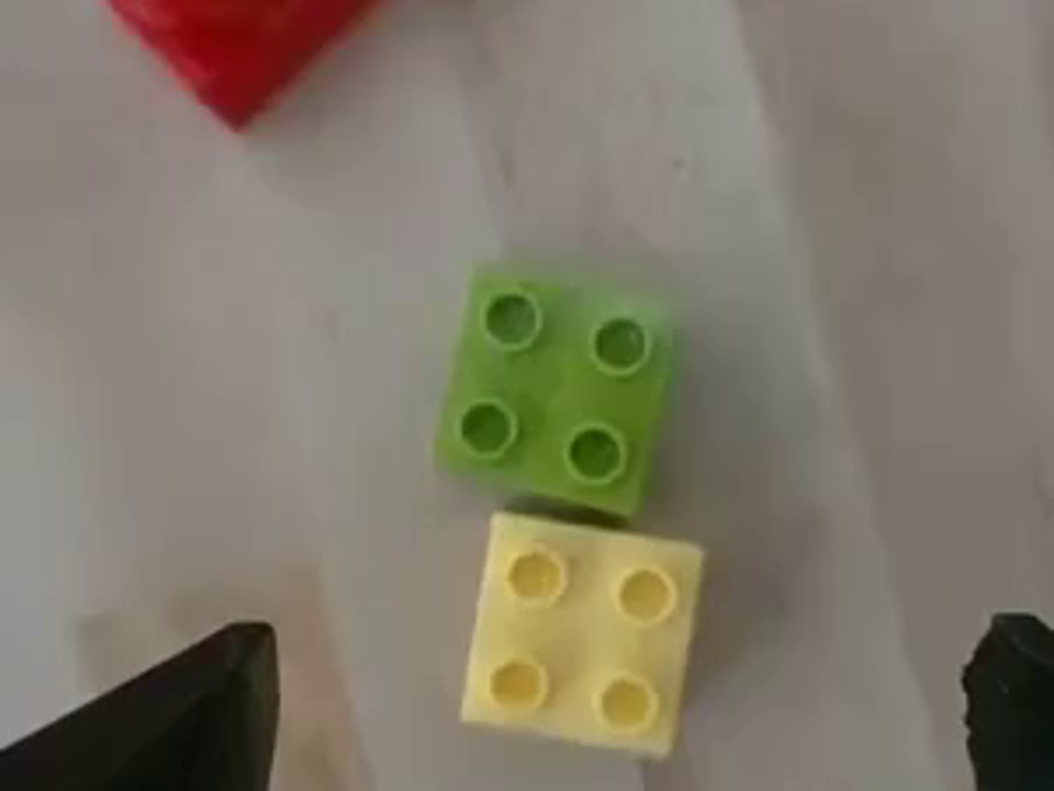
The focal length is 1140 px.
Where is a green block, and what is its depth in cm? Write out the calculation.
Pixel: (562, 369)
Endpoints: (455, 367), (660, 414)
Apparent span = √((660 − 455)² + (414 − 367)²) = 210 px
Real span ≈ 3.1 cm
Depth = focal length × real span / apparent span = 1140 × 3.1 / 210 = 16.8 cm
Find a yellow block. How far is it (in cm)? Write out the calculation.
Pixel: (586, 614)
Endpoints: (479, 619), (686, 652)
Apparent span = √((686 − 479)² + (652 − 619)²) = 210 px
Real span ≈ 3.1 cm
Depth = focal length × real span / apparent span = 1140 × 3.1 / 210 = 16.8 cm
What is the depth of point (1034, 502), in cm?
18.3
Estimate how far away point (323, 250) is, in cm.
18.9
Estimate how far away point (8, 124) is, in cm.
19.2
